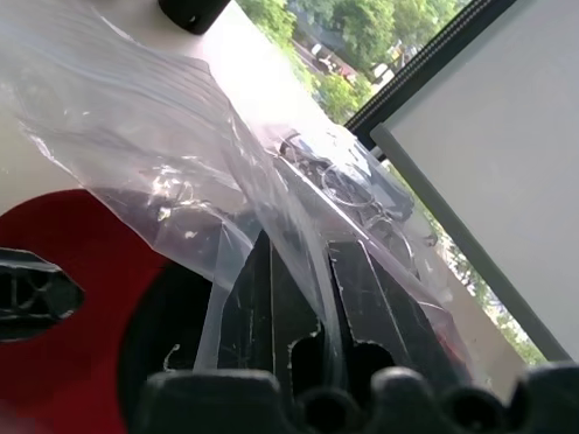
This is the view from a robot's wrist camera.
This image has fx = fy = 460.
the spot at (407, 72) vs the spot at (49, 286) nearer ... spot at (49, 286)
depth of the spot at (392, 366) (m) ... 0.069
the spot at (370, 317) camera distance (m) ... 0.070
the spot at (249, 370) z distance from camera (m) ... 0.070
depth to the spot at (71, 398) (m) ... 0.146
the spot at (392, 366) distance from the spot at (71, 398) (m) ... 0.120
3D dist the spot at (249, 370) to the spot at (49, 286) (m) ... 0.069
